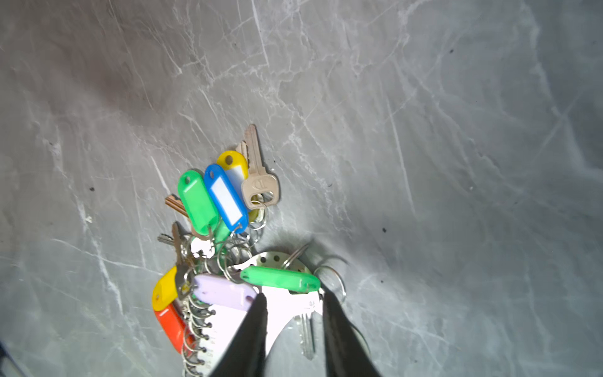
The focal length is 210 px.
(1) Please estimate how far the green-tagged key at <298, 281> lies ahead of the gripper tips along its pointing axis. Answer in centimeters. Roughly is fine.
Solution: about 2 cm
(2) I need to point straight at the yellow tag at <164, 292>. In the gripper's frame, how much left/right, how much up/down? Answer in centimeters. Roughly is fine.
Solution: 10 cm to the left and 6 cm down
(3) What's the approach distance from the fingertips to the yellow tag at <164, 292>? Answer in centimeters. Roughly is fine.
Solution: about 5 cm
